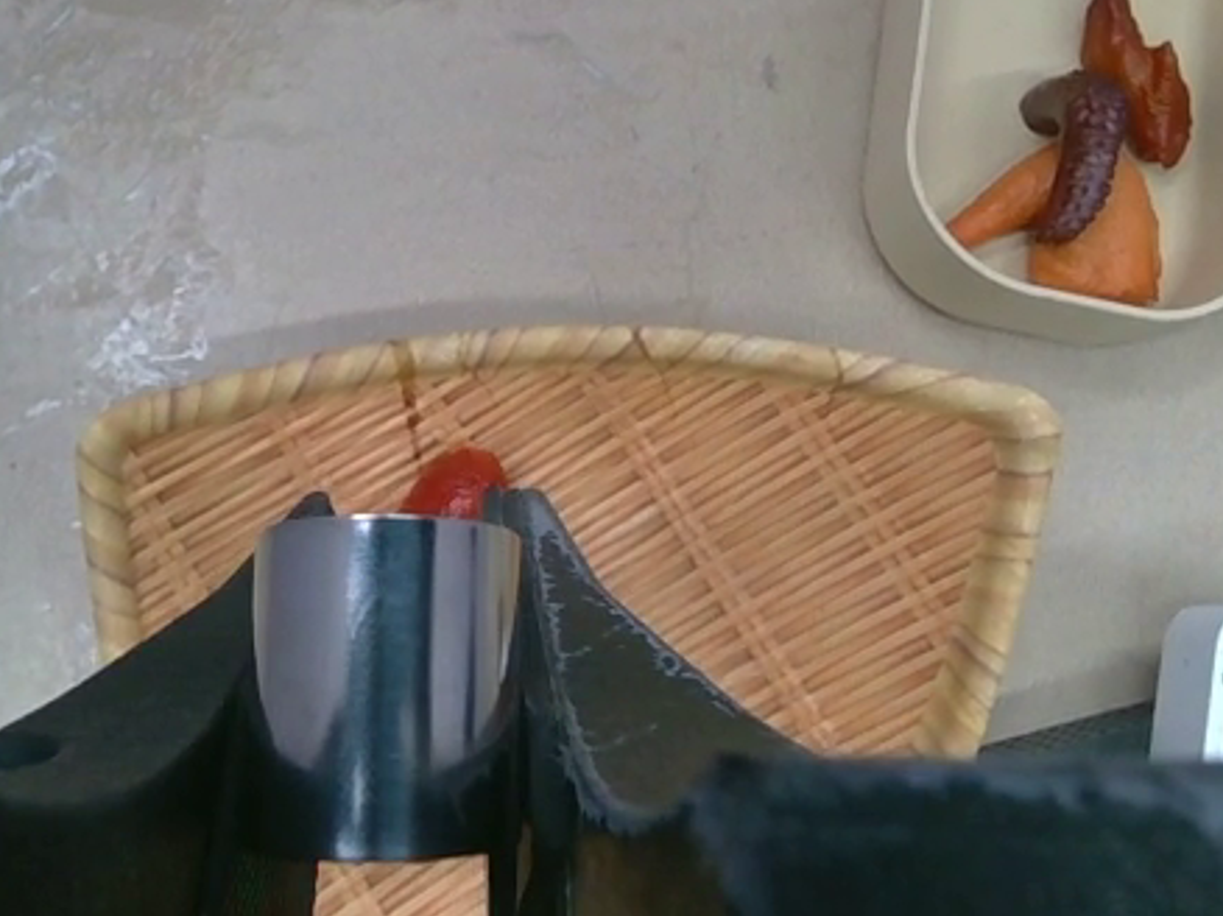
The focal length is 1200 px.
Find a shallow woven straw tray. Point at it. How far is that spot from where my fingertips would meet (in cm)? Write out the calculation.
Where the fingertips would meet: pixel (430, 503), depth ≈ 14.8 cm
Shallow woven straw tray: pixel (794, 484), depth ≈ 29.8 cm
Ahead = object depth − fingertip depth = 29.8 − 14.8 = 15.0 cm
Right of the fingertips ≈ 8.2 cm
Down from the fingertips ≈ 2.0 cm
Distance = √(ahead² + right² + down²) = √(15.0² + 8.2² + 2.0²) = 17.2 cm
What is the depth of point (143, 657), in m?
0.092
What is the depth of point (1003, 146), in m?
0.354
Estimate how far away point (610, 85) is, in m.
0.357
